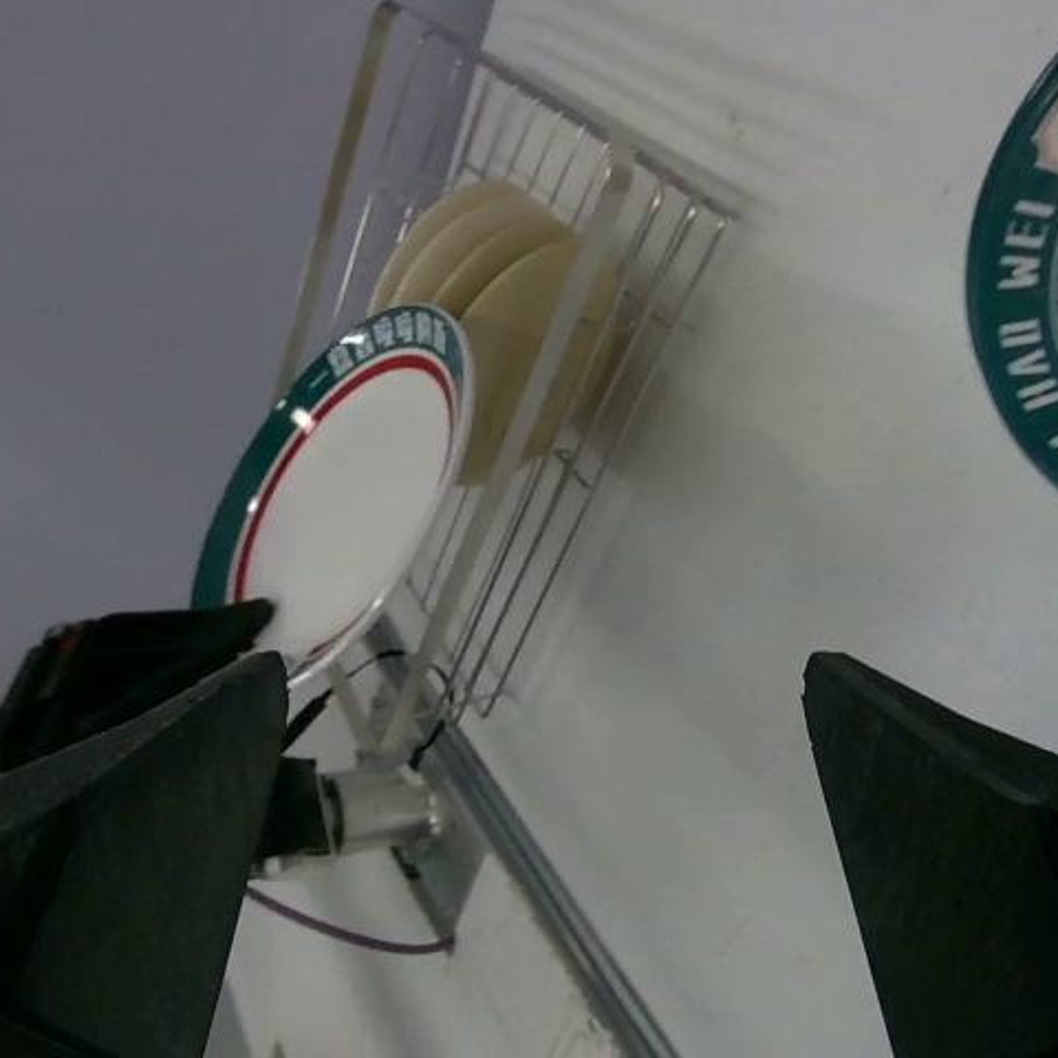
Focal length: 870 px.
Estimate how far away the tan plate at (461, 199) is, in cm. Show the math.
Actual size ≈ 8.6 cm
Edge pixels: (378, 282), (497, 181)
Apparent size = √((497 - 378)² + (282 - 181)²) = 156 px
Distance = focal length · actual size / apparent size = 870 · 8.6 / 156 = 48.0 cm
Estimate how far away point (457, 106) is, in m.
0.689
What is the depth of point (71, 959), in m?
0.082
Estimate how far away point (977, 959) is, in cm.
8.9
